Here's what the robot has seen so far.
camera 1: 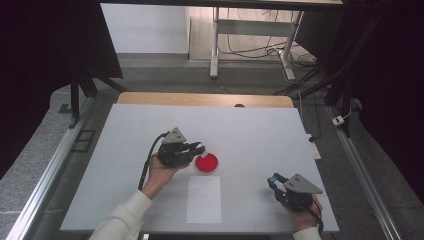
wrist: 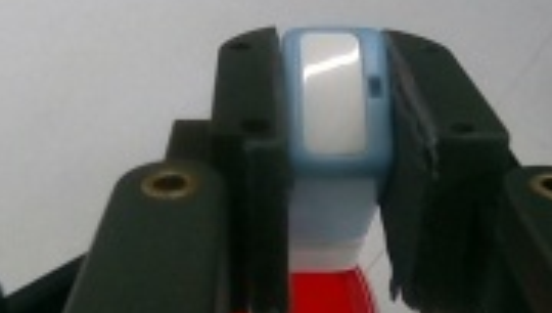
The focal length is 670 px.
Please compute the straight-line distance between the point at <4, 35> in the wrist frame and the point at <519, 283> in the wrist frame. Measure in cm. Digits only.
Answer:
25.3
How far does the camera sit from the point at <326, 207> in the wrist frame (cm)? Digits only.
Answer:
10.7
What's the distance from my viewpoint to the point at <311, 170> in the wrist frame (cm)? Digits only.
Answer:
10.0
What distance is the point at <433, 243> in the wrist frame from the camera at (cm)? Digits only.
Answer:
8.9
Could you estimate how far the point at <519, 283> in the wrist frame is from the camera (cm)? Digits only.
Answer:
7.4
